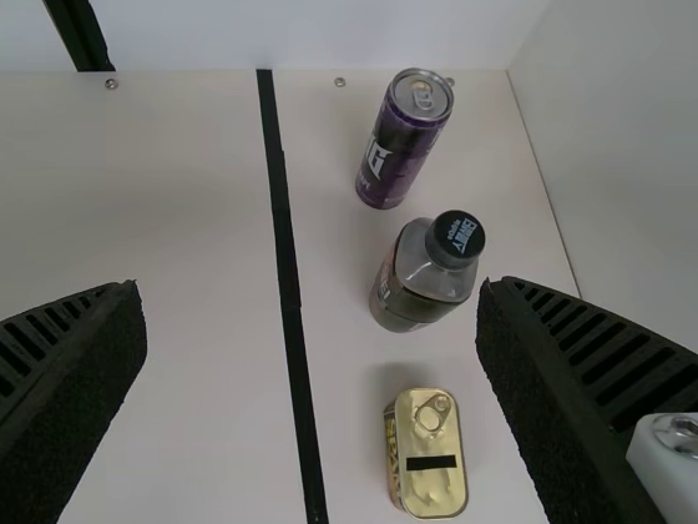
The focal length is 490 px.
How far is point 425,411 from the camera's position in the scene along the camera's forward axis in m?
0.412

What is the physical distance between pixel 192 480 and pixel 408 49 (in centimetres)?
51.2

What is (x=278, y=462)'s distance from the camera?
421 mm

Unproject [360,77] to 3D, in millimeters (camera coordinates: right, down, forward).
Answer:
(14, -224, 595)

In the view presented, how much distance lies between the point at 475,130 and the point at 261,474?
0.448 metres

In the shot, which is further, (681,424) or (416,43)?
(416,43)

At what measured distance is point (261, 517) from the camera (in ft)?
1.320

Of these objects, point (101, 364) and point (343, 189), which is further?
point (343, 189)

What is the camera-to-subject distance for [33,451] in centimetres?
6.8

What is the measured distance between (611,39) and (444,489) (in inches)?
17.22

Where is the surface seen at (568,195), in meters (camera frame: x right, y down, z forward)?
(0.243, -0.074, 0.541)

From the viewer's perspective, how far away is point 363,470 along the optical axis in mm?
429

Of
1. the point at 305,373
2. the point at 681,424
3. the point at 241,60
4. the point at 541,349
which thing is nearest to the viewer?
the point at 681,424

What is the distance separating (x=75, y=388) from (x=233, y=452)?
370 mm

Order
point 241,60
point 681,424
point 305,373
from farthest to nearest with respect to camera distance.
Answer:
point 241,60
point 305,373
point 681,424

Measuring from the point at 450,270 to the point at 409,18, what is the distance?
0.335 meters

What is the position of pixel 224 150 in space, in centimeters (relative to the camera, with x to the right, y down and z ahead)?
(-13.3, -12.0, 52.5)

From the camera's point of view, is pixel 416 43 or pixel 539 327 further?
pixel 416 43

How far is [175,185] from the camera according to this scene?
19.72 inches

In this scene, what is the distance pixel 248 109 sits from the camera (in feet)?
1.807

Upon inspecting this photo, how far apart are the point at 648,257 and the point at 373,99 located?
0.341 m

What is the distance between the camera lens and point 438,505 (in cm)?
38.4

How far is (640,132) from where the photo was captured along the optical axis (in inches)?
17.31
